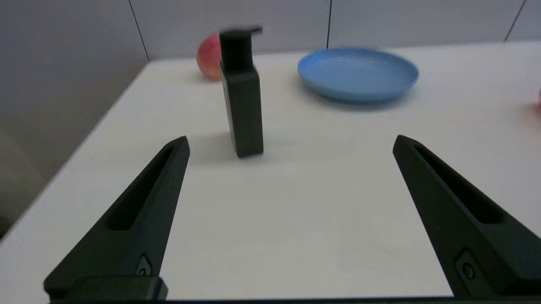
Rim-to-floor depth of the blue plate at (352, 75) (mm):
21
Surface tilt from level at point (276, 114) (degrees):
0
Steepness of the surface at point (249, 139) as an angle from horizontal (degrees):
89
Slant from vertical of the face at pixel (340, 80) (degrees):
89
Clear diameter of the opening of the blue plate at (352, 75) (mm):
186
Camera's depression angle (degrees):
39
